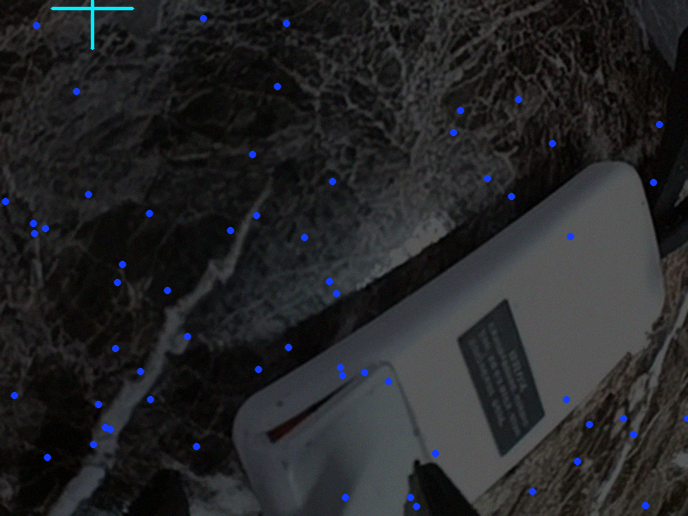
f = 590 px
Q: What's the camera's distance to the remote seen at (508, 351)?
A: 0.127 meters
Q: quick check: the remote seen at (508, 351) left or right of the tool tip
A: right
